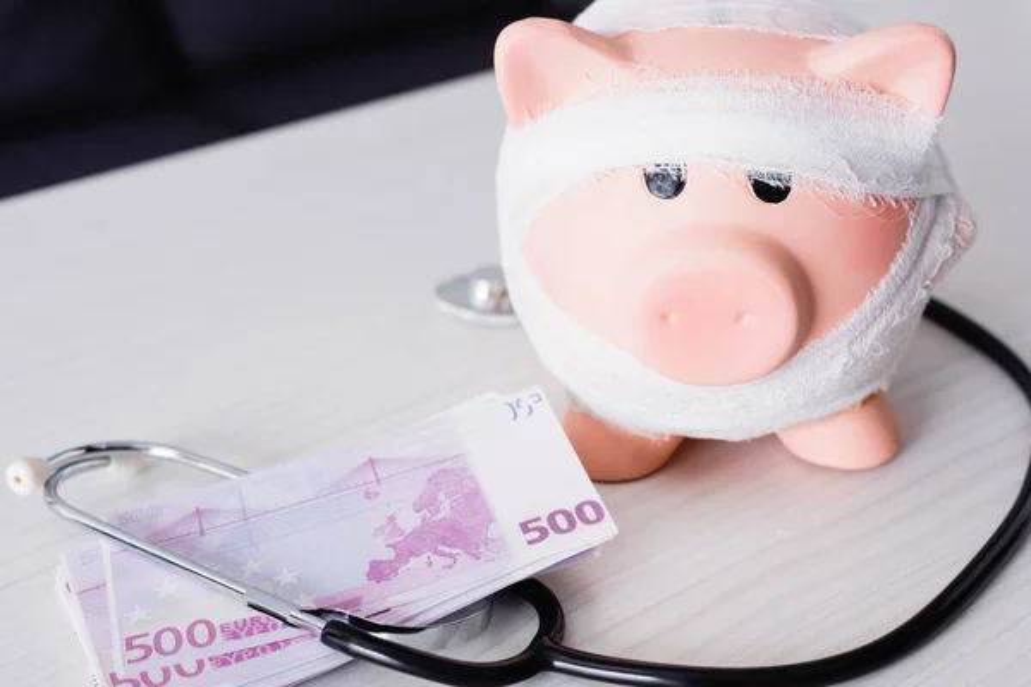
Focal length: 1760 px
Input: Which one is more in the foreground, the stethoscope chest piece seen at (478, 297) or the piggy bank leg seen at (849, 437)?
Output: piggy bank leg
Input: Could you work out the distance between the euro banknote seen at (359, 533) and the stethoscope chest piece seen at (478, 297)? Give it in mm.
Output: 152
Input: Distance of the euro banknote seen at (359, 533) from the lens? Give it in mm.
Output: 558
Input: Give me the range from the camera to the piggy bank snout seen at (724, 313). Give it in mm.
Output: 515
